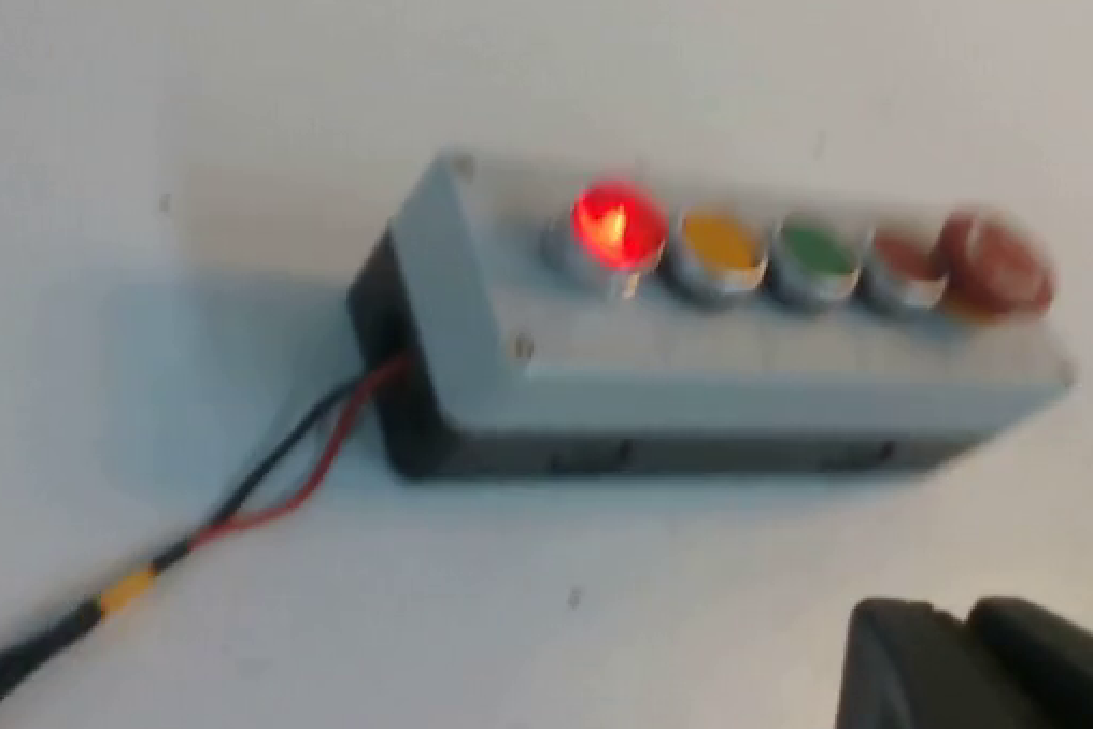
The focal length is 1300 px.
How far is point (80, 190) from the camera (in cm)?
35.2
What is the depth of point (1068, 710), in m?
0.093
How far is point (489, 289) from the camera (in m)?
0.307
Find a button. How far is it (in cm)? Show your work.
Location: (713, 263)
Opposite edges: (672, 242), (763, 276)
Size in pixels = sqrt((763 - 672)^2 + (276 - 242)^2) = 97 px
Actual size ≈ 2.6 cm
Depth = focal length * actual size / size in pixels = 1300 * 2.6 / 97 = 34.8 cm
